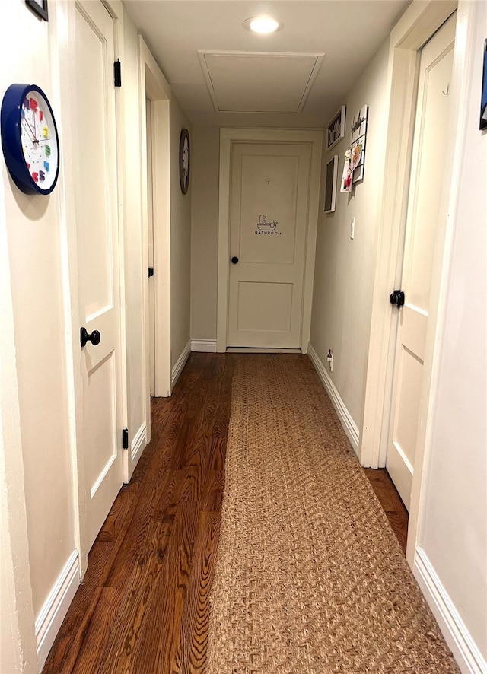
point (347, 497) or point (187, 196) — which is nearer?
point (347, 497)

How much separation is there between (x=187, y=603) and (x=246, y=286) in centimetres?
357

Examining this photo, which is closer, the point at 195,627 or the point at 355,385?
the point at 195,627

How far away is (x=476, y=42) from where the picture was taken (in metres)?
1.37

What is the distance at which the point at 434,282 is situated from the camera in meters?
1.60

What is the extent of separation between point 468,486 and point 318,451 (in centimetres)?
142

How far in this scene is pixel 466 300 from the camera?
4.53 feet

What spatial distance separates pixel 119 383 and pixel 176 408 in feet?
3.94

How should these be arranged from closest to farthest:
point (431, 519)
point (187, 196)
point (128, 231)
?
point (431, 519)
point (128, 231)
point (187, 196)

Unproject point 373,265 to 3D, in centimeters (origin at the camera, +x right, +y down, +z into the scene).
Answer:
(65, -36, 243)

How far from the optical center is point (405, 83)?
2.21m

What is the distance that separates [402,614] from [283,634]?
1.32 feet

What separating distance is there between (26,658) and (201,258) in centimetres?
385

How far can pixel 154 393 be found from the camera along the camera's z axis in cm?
354

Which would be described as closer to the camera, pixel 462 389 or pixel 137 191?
pixel 462 389

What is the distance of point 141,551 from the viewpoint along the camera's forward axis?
1854 mm

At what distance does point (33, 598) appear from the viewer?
130 centimetres

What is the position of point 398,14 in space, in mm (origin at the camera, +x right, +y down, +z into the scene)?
(662, -1379, 2061)

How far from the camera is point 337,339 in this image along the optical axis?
3.39m

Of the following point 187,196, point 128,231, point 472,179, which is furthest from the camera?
point 187,196

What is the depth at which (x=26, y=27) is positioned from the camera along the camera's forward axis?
1146 millimetres

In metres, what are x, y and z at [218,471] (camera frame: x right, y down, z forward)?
(-0.13, 0.70, 2.50)

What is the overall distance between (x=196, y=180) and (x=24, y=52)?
3556mm
